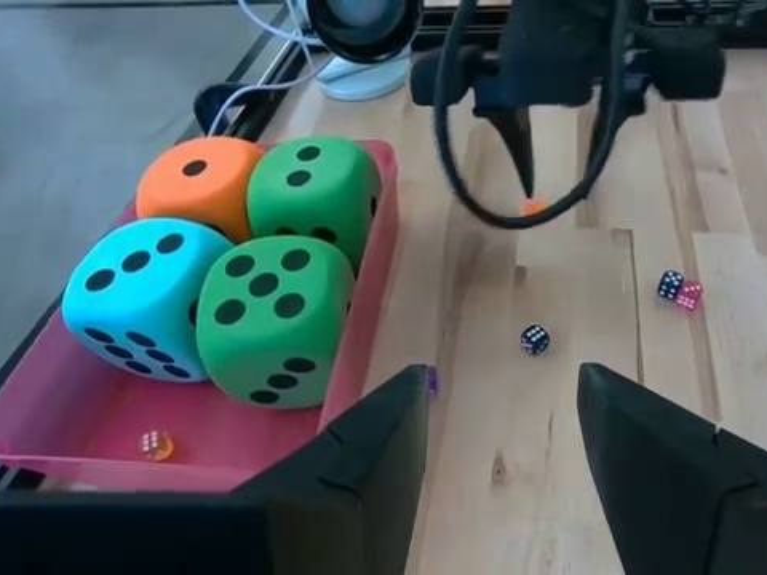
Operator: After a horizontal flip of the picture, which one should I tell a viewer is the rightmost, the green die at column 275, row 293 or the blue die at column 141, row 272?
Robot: the blue die
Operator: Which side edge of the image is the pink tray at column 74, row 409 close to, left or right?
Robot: left
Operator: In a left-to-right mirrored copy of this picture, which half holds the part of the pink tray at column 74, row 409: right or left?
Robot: right
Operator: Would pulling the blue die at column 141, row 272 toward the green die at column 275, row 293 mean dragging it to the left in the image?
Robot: no
